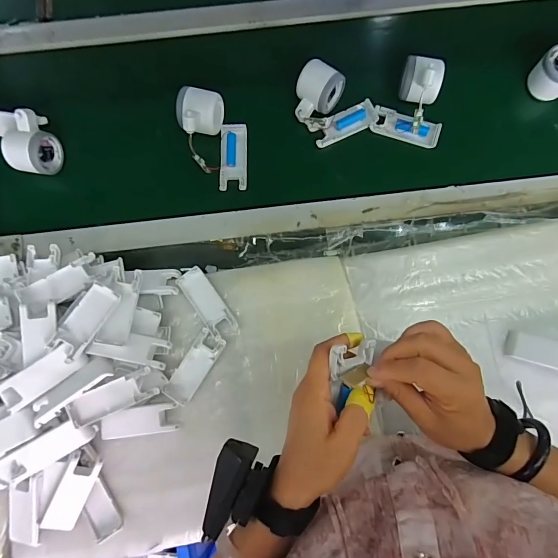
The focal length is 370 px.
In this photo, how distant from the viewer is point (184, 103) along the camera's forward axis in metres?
0.55

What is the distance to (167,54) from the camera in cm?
63.8

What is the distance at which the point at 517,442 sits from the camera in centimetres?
29.7

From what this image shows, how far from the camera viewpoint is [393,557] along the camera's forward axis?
0.24 metres

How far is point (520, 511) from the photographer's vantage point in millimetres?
242

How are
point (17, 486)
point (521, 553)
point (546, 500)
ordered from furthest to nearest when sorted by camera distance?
point (17, 486) > point (546, 500) > point (521, 553)

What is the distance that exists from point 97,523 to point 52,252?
36.1 cm

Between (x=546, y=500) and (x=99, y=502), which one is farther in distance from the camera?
(x=99, y=502)

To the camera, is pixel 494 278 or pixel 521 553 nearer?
pixel 521 553

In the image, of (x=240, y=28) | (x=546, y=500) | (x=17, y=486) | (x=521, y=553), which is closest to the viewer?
(x=521, y=553)

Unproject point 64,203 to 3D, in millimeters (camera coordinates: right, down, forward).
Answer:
(-354, -124, 661)

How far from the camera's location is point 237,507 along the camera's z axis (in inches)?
11.45

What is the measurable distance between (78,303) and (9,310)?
85 mm

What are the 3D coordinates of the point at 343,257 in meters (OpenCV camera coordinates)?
(0.096, -0.030, 0.539)

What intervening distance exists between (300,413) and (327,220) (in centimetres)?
32.5

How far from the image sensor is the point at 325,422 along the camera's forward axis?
28.5 cm

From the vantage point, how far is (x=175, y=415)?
0.52 metres

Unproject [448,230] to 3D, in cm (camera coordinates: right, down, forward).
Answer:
(25.2, -7.2, 53.8)

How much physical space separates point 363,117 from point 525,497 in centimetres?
51.8

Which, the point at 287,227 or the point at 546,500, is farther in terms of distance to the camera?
the point at 287,227

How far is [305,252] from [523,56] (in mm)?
477

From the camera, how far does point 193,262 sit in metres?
0.56

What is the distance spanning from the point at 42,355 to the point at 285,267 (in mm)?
326
